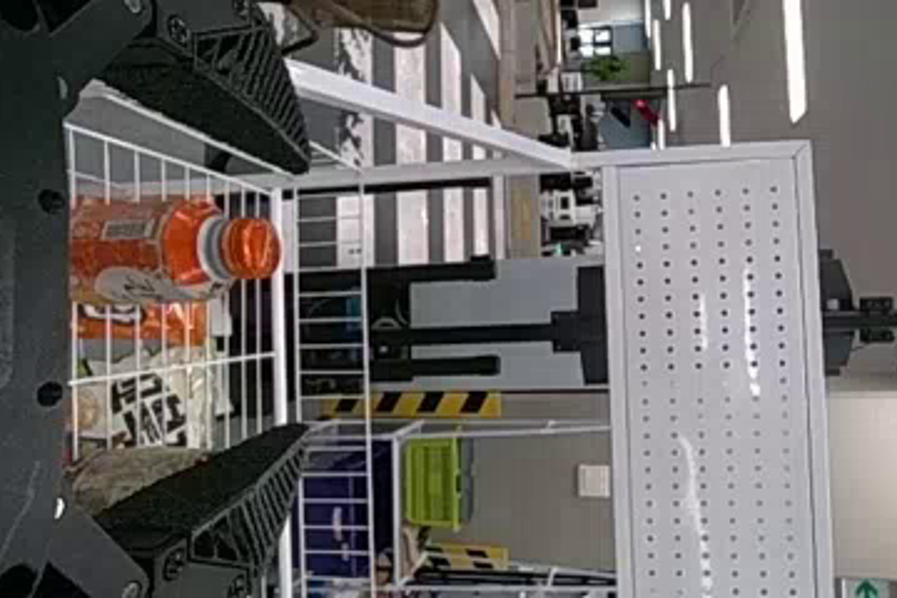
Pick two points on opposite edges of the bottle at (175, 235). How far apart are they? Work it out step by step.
True size: about 5.9 cm
Endpoints: (175, 200), (175, 300)
Size in the image = 300 - 200 = 100 px
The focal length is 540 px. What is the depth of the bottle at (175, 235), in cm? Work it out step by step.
Depth = focal length * true size / size in the image = 540 * 5.9 / 100 = 31.9 cm
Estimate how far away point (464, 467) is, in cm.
200.0
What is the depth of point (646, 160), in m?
0.499
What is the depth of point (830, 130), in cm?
328.5
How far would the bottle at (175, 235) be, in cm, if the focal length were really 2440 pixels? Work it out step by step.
Depth = focal length * true size / size in the image = 2440 * 5.9 / 100 = 144.0 cm
